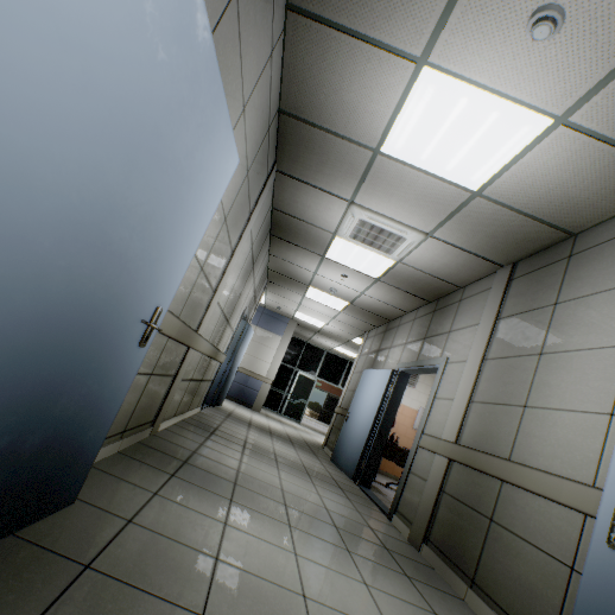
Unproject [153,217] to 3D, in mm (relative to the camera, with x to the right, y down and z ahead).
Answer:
(-632, -363, 1527)

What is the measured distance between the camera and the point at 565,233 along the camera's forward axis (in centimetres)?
375

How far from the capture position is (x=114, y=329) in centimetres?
154

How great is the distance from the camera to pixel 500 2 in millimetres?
2197

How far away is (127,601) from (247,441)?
472 centimetres

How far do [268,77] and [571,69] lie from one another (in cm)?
194

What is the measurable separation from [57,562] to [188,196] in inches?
62.9

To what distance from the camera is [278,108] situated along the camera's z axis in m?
3.60

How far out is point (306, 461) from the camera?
21.3ft

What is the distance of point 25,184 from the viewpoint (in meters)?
0.89

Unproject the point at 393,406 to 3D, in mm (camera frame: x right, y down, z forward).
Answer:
(1454, 1716, 6568)

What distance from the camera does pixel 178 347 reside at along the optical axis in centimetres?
351

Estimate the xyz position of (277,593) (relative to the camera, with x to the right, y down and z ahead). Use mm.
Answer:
(-157, 1445, 1853)

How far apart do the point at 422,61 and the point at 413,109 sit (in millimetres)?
401

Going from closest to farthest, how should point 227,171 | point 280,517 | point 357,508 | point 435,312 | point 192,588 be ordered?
point 192,588
point 227,171
point 280,517
point 357,508
point 435,312

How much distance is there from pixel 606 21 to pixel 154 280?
8.62 feet

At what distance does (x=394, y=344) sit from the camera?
25.0ft

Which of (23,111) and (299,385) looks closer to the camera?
(23,111)

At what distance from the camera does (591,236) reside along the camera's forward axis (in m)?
3.52

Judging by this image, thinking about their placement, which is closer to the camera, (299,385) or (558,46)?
(558,46)

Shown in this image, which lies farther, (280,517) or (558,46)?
(280,517)

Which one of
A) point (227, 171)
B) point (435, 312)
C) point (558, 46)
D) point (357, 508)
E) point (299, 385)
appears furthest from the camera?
point (299, 385)

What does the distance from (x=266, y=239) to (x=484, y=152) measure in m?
3.87
